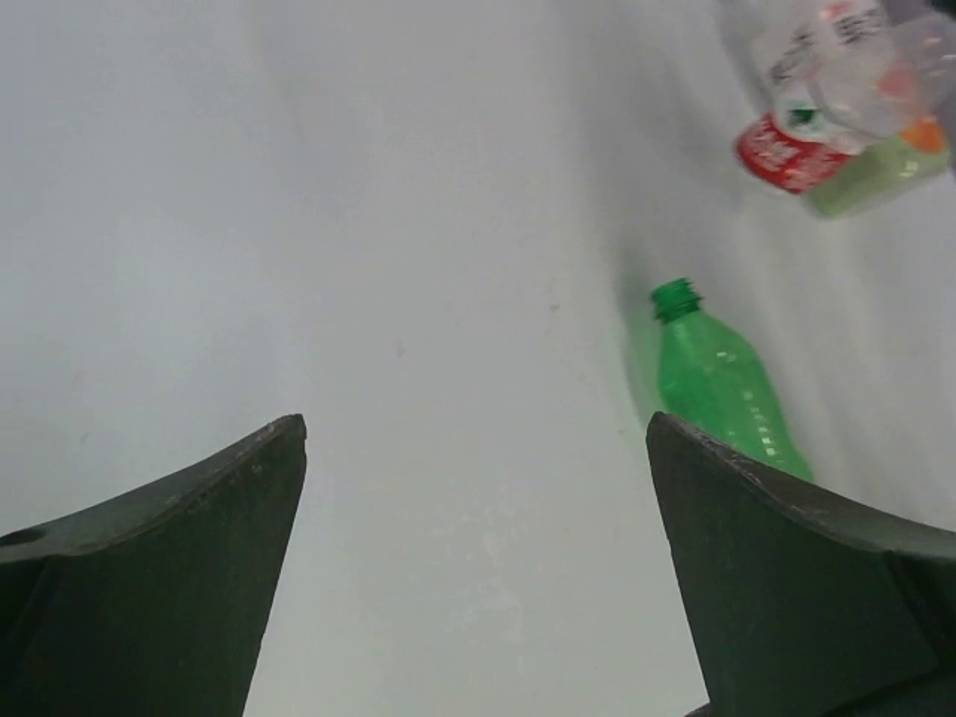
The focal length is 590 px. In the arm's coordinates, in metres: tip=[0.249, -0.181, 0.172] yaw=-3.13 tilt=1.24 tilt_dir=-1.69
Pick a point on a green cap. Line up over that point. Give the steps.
Green cap: at (675, 298)
Spot straight below the gripper: (359, 496)
Gap right in the picture ≈ 0.179 m
Gap up in the picture ≈ 0.124 m
Picture right, in the arm's axes = (cos(yaw), sin(yaw)) = (cos(-3.13), sin(-3.13)) = (-1.000, -0.012)
Picture up, in the arm's axes = (-sin(yaw), cos(yaw)) = (0.012, -1.000)
Move = gap right × picture right + gap up × picture up = 0.179 × (-1.000, -0.012) + 0.124 × (0.012, -1.000) = (-0.178, -0.126) m
Goal = tip + move = (0.249, -0.181) + (-0.178, -0.126) = (0.071, -0.307) m
Length of the move = √((-0.178)² + (-0.126)²) = 0.218 m
Already lined up (within 0.02 m)? 0.218 ≥ 0.02, so no
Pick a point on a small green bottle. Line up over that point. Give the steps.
Small green bottle: at (711, 374)
Spot straight below the gripper: (359, 496)
Gap right in the picture ≈ 0.195 m
Gap up in the picture ≈ 0.075 m
Picture right, in the arm's axes = (cos(yaw), sin(yaw)) = (cos(-3.13), sin(-3.13)) = (-1.000, -0.012)
Picture up, in the arm's axes = (-sin(yaw), cos(yaw)) = (0.012, -1.000)
Move = gap right × picture right + gap up × picture up = 0.195 × (-1.000, -0.012) + 0.075 × (0.012, -1.000) = (-0.194, -0.077) m
Goal = tip + move = (0.249, -0.181) + (-0.194, -0.077) = (0.055, -0.258) m
Length of the move = √((-0.194)² + (-0.077)²) = 0.209 m
Already lined up (within 0.02 m)? 0.209 ≥ 0.02, so no
